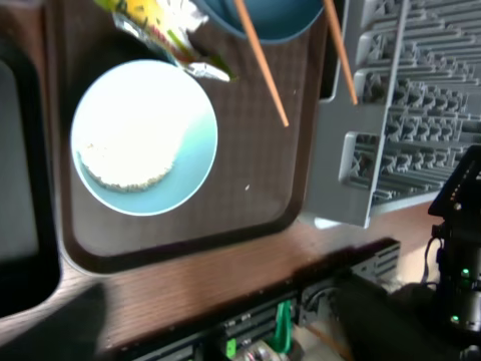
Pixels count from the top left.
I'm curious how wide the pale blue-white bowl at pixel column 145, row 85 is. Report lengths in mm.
Approximately 120 mm.
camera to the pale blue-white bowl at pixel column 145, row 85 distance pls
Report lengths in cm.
I'd say 27.8 cm.
